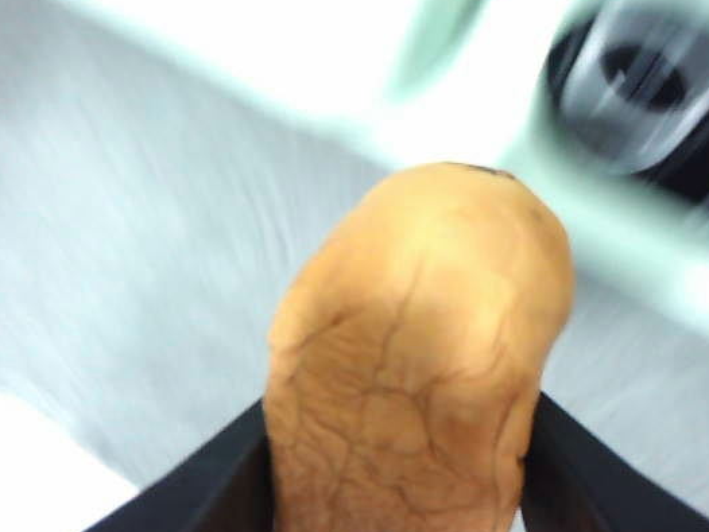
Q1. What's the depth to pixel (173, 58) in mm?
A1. 262 mm

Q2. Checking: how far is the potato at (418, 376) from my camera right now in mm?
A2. 87 mm

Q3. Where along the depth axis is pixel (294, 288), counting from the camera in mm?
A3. 99 mm

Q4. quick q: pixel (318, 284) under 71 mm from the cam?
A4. no

